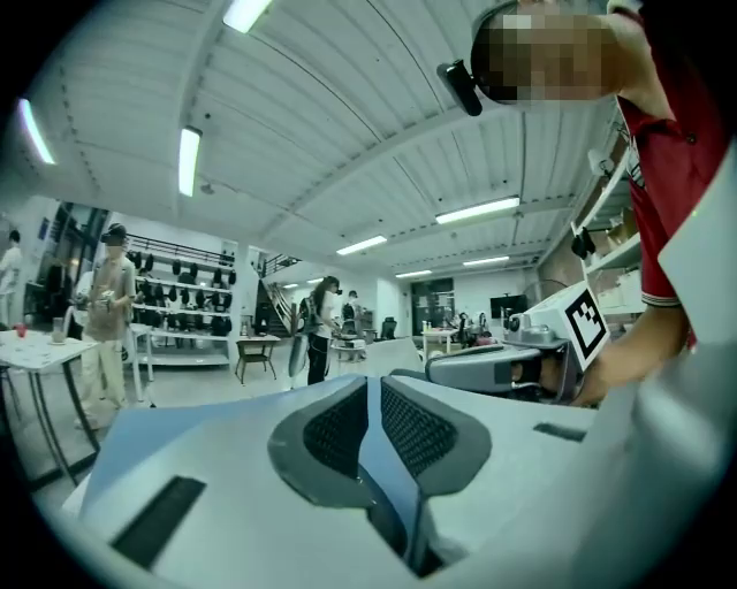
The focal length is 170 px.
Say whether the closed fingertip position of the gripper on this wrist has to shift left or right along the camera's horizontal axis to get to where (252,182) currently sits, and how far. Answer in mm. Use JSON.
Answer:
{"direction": "left", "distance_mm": 1777}

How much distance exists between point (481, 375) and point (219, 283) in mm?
3775

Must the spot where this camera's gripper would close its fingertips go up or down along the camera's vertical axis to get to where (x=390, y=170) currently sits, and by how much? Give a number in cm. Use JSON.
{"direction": "up", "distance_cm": 170.7}

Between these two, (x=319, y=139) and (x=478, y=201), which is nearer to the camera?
(x=319, y=139)

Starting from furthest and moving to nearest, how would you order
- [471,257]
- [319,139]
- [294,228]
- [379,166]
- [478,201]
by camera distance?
[471,257], [294,228], [478,201], [379,166], [319,139]

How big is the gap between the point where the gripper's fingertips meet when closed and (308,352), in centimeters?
186.7

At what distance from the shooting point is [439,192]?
7.984ft

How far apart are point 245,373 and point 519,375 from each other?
3.601 metres

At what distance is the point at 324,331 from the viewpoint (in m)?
1.730

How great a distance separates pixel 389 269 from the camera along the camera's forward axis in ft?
18.400

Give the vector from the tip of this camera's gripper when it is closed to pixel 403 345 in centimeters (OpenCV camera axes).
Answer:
(22.2, 31.4, 105.2)

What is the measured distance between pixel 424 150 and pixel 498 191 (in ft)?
4.812

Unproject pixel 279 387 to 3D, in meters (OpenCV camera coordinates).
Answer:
(-1.346, 1.404, 2.227)

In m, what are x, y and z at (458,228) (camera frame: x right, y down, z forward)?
(1.810, -1.318, 3.221)

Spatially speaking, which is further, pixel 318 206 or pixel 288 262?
pixel 288 262

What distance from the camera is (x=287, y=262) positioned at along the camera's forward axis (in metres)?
5.450

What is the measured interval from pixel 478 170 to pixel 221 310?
184.10 inches

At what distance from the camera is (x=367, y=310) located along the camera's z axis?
5399 millimetres

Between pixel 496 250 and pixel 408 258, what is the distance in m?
2.659

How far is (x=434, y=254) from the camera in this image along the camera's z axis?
16.700ft

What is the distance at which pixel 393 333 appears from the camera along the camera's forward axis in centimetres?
538.0

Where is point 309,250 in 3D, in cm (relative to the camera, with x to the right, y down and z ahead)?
(-170.0, -118.7, 463.8)

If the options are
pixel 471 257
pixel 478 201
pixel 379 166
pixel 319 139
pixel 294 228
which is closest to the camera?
pixel 319 139

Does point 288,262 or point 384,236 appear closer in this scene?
point 384,236

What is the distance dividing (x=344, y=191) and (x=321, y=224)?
3.906ft

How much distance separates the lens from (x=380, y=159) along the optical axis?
1736mm

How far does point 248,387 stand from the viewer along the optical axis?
2.040m
